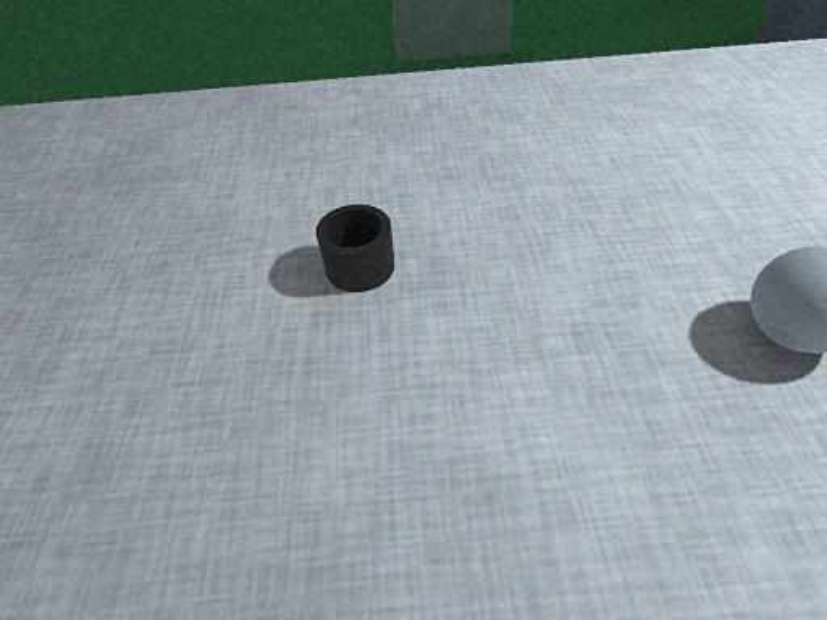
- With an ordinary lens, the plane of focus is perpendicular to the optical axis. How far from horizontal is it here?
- 41°.
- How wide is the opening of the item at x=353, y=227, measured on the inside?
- 0.027 meters.
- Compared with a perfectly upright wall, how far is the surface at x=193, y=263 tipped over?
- 90°.
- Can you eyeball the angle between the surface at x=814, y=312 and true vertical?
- 27°.
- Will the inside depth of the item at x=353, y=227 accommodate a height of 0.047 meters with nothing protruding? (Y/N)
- N.
